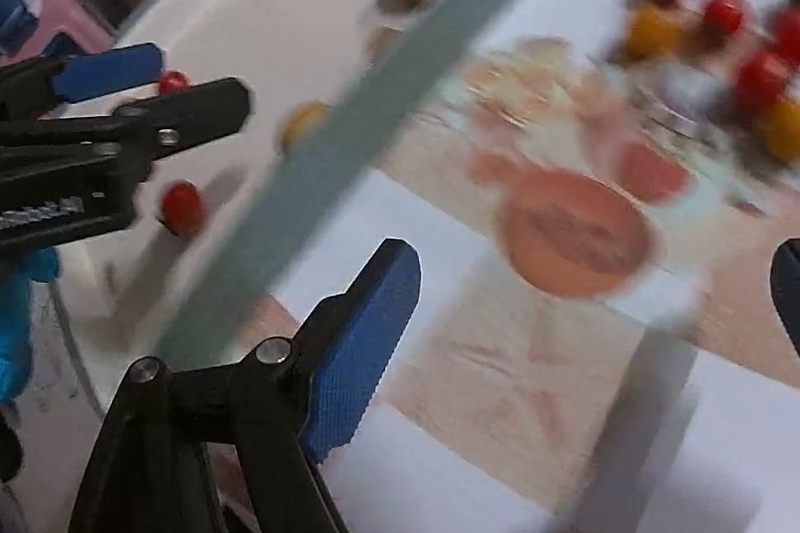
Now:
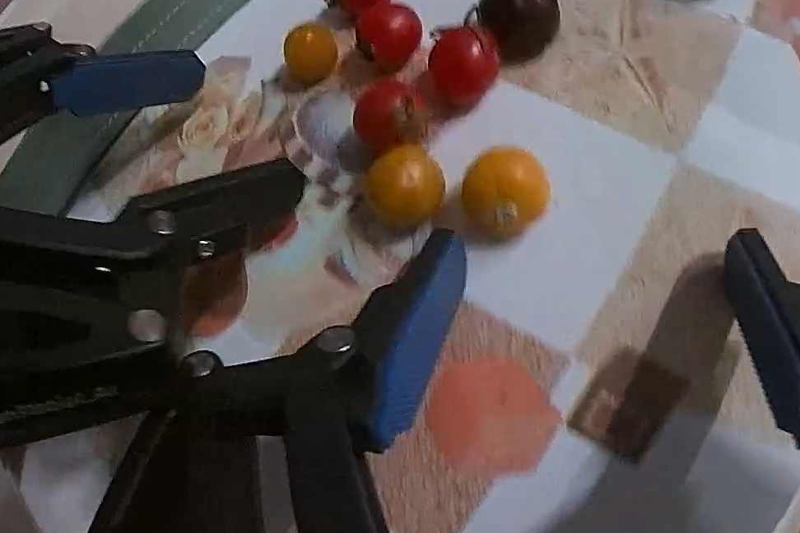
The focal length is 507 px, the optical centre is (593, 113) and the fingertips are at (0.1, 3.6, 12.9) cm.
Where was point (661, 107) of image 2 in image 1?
out of view
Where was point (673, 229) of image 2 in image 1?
out of view
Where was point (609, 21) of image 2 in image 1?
out of view
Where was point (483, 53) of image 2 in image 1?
out of view
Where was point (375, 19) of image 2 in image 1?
[717, 3]
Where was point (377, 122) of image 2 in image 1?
[761, 85]
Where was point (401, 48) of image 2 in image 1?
[735, 27]
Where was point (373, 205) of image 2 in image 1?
[774, 148]
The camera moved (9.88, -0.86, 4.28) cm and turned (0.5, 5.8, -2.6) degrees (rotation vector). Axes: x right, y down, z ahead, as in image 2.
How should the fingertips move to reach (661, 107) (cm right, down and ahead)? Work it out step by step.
Match in image 1: out of view, so can't triangulate
Estimated depth ≈ 15.2 cm
Right of the camera = (x − centre x) × depth / focal length = (661 − 593) × 15.2 / 507 = 2.0 cm
Down from the camera = (y − centre y) × depth / focal length = (107 − 113) × 15.2 / 507 = -0.2 cm
From the fingertips = (right, down, depth) − fingertips = (2.0, -0.2, 15.2) − (0.1, 3.6, 12.9) = (1.9, -3.8, 2.3) cm
Between the fingers? no
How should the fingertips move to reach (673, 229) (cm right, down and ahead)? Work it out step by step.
Match in image 1: out of view, so can't triangulate
Estimated depth ≈ 12.8 cm
Right of the camera = (x − centre x) × depth / focal length = (673 − 593) × 12.8 / 507 = 2.0 cm
Down from the camera = (y − centre y) × depth / focal length = (229 − 113) × 12.8 / 507 = 2.9 cm
From the fingertips = (right, down, depth) − fingertips = (2.0, 2.9, 12.8) − (0.1, 3.6, 12.9) = (1.9, -0.7, -0.1) cm
Between the fingers? yes
